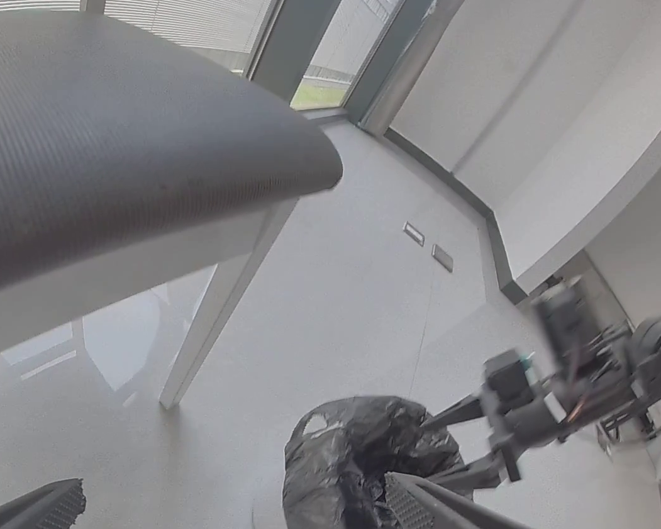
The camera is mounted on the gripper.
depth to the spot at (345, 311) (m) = 0.847
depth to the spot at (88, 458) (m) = 0.305
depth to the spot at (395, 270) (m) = 1.149
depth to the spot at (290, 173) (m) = 0.170
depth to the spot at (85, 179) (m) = 0.081
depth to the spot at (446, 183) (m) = 2.621
